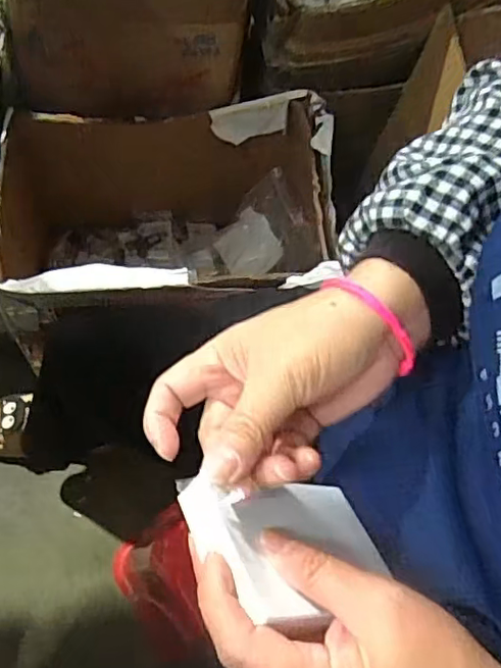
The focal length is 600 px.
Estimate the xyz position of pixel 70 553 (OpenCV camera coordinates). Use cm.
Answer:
(-28.1, 33.5, 88.7)

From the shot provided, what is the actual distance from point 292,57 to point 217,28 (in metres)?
0.113

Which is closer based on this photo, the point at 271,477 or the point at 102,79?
the point at 271,477

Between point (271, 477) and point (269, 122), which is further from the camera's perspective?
point (269, 122)

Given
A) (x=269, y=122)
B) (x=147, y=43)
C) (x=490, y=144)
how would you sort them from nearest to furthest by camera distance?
(x=490, y=144)
(x=147, y=43)
(x=269, y=122)

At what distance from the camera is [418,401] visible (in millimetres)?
352

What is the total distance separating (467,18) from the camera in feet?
2.466

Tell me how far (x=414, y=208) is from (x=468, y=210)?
2.3 centimetres

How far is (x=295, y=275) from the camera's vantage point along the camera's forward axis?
703 mm

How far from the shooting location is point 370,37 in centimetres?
78.1

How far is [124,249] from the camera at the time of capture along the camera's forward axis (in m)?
0.988

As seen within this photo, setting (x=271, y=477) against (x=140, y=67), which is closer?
(x=271, y=477)

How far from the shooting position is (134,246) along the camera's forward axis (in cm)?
99.3

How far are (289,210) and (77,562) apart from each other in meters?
0.616

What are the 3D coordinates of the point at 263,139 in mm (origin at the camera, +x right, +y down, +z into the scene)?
(11, -290, 894)

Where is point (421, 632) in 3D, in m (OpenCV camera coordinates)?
(0.062, 0.115, 0.247)

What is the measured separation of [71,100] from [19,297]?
32.5cm

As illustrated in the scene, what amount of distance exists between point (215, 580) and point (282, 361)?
0.098 metres

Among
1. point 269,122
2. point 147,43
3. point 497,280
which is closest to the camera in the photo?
point 497,280

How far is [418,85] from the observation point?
33.64 inches

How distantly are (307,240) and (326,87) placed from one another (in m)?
0.241

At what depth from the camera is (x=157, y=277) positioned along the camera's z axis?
695 mm

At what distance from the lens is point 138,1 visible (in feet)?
2.132
